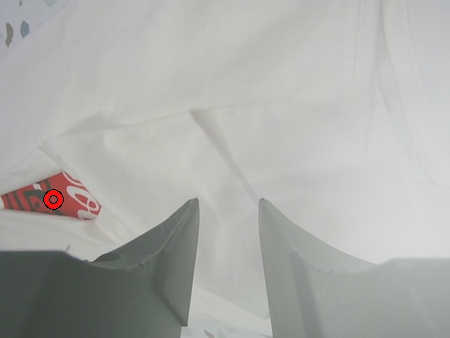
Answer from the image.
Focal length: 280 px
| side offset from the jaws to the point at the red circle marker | Left: 17.6 cm |
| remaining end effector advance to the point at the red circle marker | 7.3 cm |
